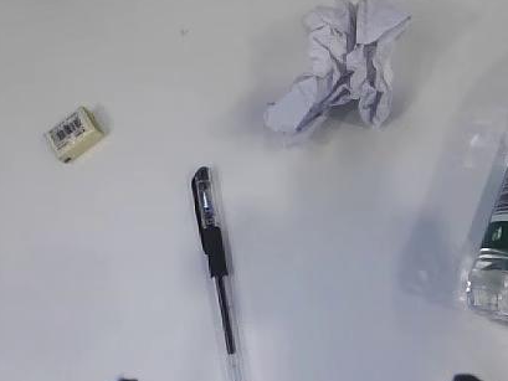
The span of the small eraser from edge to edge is 1 inch.
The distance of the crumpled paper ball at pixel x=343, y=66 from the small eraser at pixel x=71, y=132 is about 7 inches.
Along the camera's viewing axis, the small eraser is 15 inches out.
